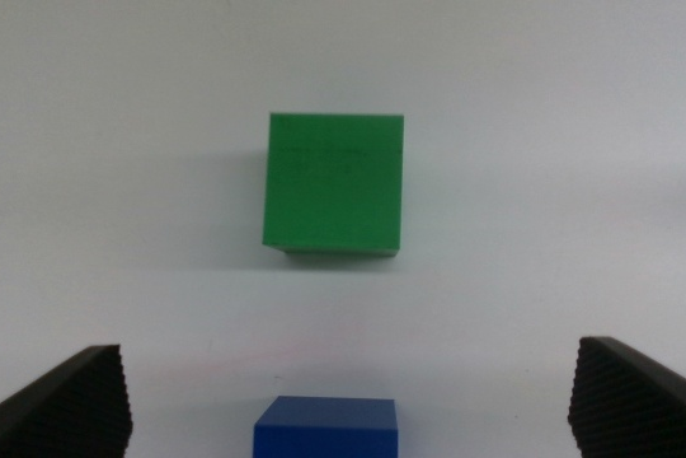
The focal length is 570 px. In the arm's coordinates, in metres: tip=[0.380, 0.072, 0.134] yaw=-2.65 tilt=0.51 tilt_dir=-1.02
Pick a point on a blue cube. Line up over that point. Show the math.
Blue cube: at (325, 428)
Going straight down, the gripper lands at: (355, 353)
Error right in the image ≈ -0.010 m
Error up in the image ≈ -0.022 m
Image right, in the arm's axes = (cos(yaw), sin(yaw)) = (cos(-2.65), sin(-2.65)) = (-0.882, -0.472)
Image up, in the arm's axes = (-sin(yaw), cos(yaw)) = (0.472, -0.882)
Move = error right * image right + error up * image up = -0.010 * (-0.882, -0.472) + (-0.022) * (0.472, -0.882) = (-0.002, 0.024) m
Goal = tip + move = (0.380, 0.072) + (-0.002, 0.024) = (0.378, 0.096) m
Length of the move = sqrt((-0.002)^2 + 0.024^2) = 0.024 m
Lined up before moving (within 0.02 m)? 0.024 >= 0.02, so no
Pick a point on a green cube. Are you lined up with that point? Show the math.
Green cube: at (336, 185)
Going straight down, the gripper lands at: (355, 353)
Error right in the image ≈ -0.007 m
Error up in the image ≈ 0.061 m
Image right, in the arm's axes = (cos(yaw), sin(yaw)) = (cos(-2.65), sin(-2.65)) = (-0.882, -0.472)
Image up, in the arm's axes = (-sin(yaw), cos(yaw)) = (0.472, -0.882)
Move = error right * image right + error up * image up = -0.007 * (-0.882, -0.472) + 0.061 * (0.472, -0.882) = (0.035, -0.050) m
Goal = tip + move = (0.380, 0.072) + (0.035, -0.050) = (0.415, 0.022) m
Length of the move = sqrt(0.035^2 + (-0.050)^2) = 0.061 m
Lined up (within 0.02 m)? 0.061 >= 0.02, so no
